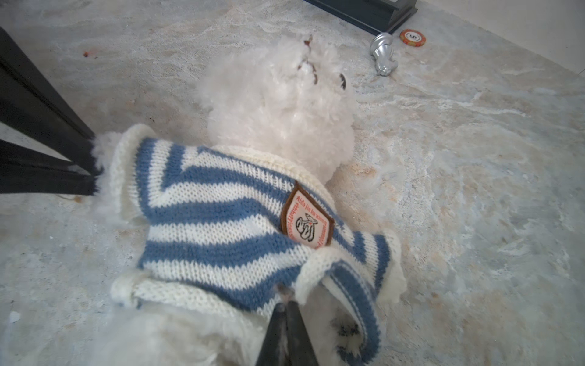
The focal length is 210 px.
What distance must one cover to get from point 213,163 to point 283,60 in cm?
7.9

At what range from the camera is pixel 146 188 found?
103 millimetres

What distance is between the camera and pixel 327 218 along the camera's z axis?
114mm

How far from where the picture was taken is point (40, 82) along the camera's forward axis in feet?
0.317

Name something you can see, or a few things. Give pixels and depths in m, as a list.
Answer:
- blue-and-white striped knit sweater [215, 222]: 0.098 m
- small round chip [412, 37]: 0.328 m

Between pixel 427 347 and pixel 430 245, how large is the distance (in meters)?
0.077

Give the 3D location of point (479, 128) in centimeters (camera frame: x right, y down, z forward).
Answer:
(24.4, -7.9, 25.4)

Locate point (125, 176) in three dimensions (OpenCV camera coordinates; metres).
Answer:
(-0.078, -0.010, 0.103)

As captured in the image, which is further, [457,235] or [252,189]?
[457,235]

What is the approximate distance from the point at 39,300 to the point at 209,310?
0.173 m

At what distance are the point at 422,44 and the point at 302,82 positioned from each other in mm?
323

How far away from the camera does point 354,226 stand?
0.629 feet

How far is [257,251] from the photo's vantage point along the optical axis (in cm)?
9.3

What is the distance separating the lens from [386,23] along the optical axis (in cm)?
31.5

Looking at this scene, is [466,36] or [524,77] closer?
[524,77]

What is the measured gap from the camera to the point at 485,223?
20.0cm

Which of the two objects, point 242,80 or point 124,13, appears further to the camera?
point 124,13

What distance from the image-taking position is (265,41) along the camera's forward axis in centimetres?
31.0
